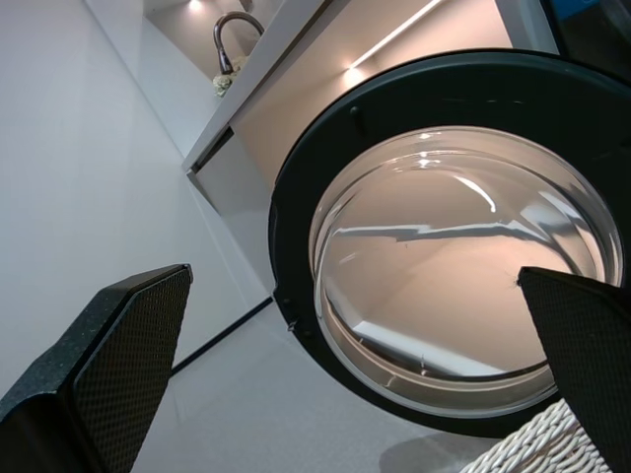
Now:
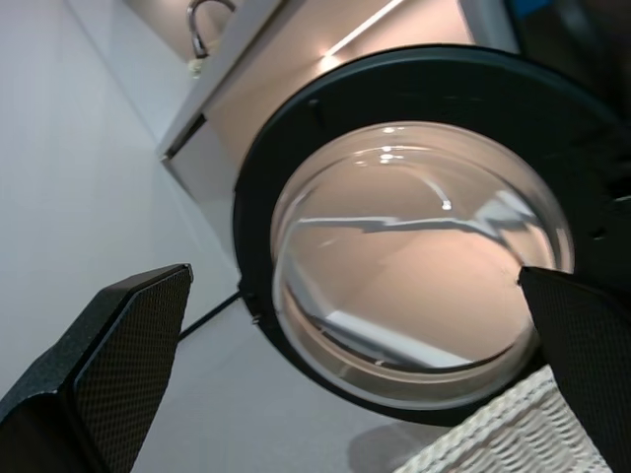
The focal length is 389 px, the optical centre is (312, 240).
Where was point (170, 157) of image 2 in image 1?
[195, 171]
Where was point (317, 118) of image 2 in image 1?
[356, 126]
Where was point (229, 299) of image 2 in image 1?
[253, 310]
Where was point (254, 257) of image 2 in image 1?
[291, 265]
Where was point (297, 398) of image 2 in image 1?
[325, 410]
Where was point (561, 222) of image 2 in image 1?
[610, 224]
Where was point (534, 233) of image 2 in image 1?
[585, 236]
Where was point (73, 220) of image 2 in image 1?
[103, 233]
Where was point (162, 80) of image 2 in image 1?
[188, 96]
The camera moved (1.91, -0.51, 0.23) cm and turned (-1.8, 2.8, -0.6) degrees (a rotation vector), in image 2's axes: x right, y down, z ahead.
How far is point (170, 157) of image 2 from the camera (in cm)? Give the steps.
Same point in image 1: (195, 171)
Lens distortion: small
With the camera's turn undone = (195, 171) rotated by (1.8, -2.8, 0.6) degrees = (174, 156)
Shift in x = 174 − 170 = 4 px, too small to triangulate
Depth ≈ 150.8 cm
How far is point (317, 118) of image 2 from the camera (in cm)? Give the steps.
Same point in image 1: (356, 126)
Lens distortion: small
With the camera's turn undone = (356, 126) rotated by (1.8, -2.8, 0.6) degrees = (338, 114)
Shift in x = 338 − 317 = 21 px
Pixels from centre = 338 − 312 = 26 px
Depth = (focal length × move right − pixels from centre × move ahead) / shift = (389 × 1.91 − 26 × 0.23) / 21 = (742.99 − 5.98) / 21 = 737.01 / 21 = 35.1 cm
